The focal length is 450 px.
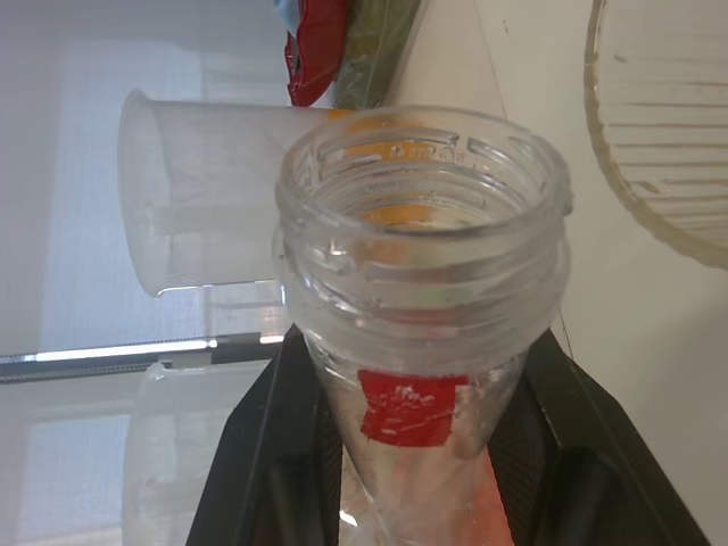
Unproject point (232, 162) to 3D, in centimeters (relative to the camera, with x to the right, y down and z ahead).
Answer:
(-10.6, -8.9, 36.7)

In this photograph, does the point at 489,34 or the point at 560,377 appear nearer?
the point at 560,377

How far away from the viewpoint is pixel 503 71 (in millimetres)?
276

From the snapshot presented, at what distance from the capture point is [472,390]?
62mm

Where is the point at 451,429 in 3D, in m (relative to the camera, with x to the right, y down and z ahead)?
(0.013, 0.023, 0.063)

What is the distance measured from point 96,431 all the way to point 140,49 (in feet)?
2.416

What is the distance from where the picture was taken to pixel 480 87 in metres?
0.306

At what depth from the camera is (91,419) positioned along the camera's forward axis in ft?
2.603

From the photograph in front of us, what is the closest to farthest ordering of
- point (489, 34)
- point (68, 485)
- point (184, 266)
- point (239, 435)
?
point (239, 435), point (489, 34), point (184, 266), point (68, 485)

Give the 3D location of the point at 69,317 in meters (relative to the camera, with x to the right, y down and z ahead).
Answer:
(-0.525, 0.086, 0.799)

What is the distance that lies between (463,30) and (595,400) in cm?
33.4

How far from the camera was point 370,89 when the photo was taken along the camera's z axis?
503mm

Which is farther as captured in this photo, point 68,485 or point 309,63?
point 68,485

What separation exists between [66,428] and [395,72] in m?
0.806

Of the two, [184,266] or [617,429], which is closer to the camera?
[617,429]

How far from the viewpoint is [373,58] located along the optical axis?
459mm

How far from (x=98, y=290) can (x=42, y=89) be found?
1.356ft

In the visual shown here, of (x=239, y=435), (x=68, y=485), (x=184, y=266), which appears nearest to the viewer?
(x=239, y=435)

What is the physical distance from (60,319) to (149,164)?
60.6cm

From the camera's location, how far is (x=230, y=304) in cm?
81.8

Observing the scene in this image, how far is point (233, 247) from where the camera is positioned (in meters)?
0.372

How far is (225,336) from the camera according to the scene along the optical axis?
79.8cm

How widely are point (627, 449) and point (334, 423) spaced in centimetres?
4.1
